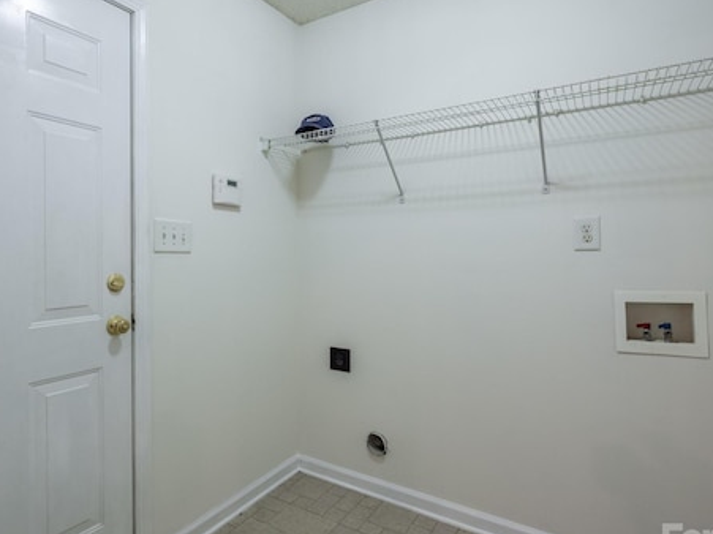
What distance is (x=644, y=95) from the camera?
1.58 meters

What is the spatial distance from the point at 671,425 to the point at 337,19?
2241 millimetres

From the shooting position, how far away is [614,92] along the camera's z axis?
5.23 feet

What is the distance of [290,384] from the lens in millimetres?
2185

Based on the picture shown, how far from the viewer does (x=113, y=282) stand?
4.35 ft

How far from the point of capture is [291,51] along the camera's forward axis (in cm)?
221

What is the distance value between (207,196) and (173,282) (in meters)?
0.39

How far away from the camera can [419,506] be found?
6.25ft

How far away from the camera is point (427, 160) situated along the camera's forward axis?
74.8 inches

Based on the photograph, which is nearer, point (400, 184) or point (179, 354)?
point (179, 354)

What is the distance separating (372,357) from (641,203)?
1.23m

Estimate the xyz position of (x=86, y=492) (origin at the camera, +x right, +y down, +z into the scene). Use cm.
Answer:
(-89, 74, 126)

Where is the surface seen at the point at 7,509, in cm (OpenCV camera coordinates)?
(-100, 69, 107)

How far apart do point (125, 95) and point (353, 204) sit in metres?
1.08

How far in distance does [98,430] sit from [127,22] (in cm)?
140

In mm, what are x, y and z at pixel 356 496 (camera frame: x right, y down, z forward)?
(-11, 1127, 1997)

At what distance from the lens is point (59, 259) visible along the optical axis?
3.92ft

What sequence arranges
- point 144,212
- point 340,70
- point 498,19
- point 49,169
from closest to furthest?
point 49,169
point 144,212
point 498,19
point 340,70

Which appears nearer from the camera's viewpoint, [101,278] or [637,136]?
[101,278]

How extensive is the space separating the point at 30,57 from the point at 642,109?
1.97m

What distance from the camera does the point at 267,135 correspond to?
2049 millimetres

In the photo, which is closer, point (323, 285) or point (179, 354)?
point (179, 354)

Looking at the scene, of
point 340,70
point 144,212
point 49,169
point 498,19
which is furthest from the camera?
point 340,70
